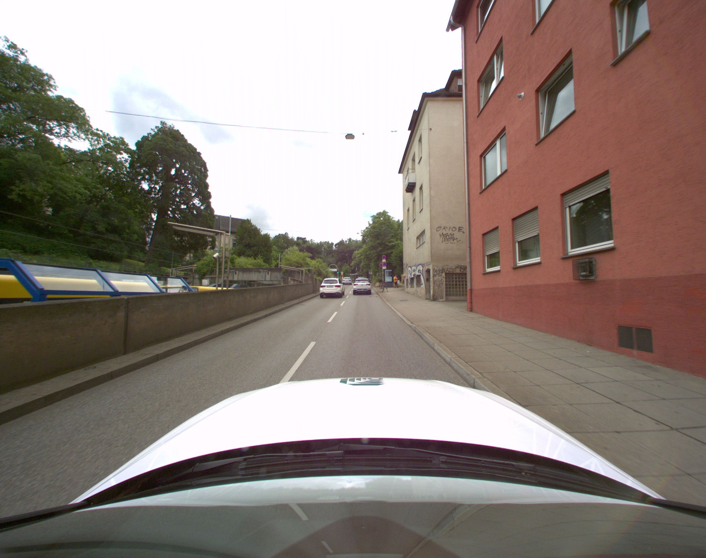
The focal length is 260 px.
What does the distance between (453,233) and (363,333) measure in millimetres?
11284

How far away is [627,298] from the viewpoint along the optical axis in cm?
430

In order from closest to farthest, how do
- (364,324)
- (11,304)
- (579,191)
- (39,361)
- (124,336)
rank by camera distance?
1. (11,304)
2. (39,361)
3. (124,336)
4. (579,191)
5. (364,324)

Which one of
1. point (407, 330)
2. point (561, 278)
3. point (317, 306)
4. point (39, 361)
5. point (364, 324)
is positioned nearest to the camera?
point (39, 361)

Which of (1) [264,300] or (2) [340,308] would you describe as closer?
(1) [264,300]

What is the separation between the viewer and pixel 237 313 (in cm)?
949

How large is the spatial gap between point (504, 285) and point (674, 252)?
172 inches

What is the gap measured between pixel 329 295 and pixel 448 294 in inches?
371

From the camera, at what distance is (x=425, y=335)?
259 inches

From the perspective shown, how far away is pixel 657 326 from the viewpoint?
12.7 ft

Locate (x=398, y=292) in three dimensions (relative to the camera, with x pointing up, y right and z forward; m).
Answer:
(-1.39, 3.81, 24.79)

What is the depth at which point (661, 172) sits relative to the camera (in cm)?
384

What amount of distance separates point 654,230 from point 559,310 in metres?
2.31

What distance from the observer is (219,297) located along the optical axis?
829 centimetres

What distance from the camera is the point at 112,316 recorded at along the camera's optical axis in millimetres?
4704

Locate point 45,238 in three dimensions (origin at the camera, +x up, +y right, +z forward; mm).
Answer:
(3901, -31844, 26915)

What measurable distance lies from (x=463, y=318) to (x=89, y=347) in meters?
9.21

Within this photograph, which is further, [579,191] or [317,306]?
[317,306]

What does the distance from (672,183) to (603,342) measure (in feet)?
8.70

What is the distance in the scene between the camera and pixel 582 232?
570cm

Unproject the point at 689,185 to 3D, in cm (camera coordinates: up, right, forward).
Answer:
(120, 440, 351)

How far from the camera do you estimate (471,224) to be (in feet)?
34.0

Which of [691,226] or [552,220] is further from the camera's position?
[552,220]
